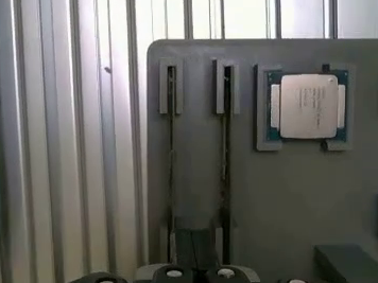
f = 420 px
Input: how far away is the ram located at (x=225, y=151) from the camera in this shot
(a) 28.9 centimetres
(b) 14.3 centimetres
Output: a
Input: how far away is the spot at pixel (x=105, y=92) from the camera in this shot
(a) 20.3 centimetres
(b) 29.7 centimetres
Output: b
Input: how far away is the spot at pixel (x=74, y=259) from the camera in this shot
(a) 59.5 centimetres
(b) 30.9 centimetres
Output: b
Input: how far away is the spot at pixel (x=65, y=41) from the camera in this shot
(a) 53.1 centimetres
(b) 97.6 centimetres
(c) 179.1 centimetres
(d) 28.9 centimetres
Output: d
Input: how far away is the spot at pixel (x=222, y=227) from the camera in this shot
(a) 29.6 centimetres
(b) 15.1 centimetres
Output: a
Input: how far away is the spot at pixel (x=251, y=225) from the camera in this shot
(a) 19.1 centimetres
(b) 30.2 centimetres
(c) 47.7 centimetres
(d) 75.4 centimetres
Output: b
Input: How far away from the viewer does the spot at pixel (x=41, y=12) sit?
(a) 52.4 centimetres
(b) 95.3 centimetres
(c) 15.9 centimetres
(d) 28.9 centimetres
Output: d
Input: Let me know the depth of the spot at pixel (x=200, y=34).
(a) 60.3 centimetres
(b) 29.2 centimetres
Output: b
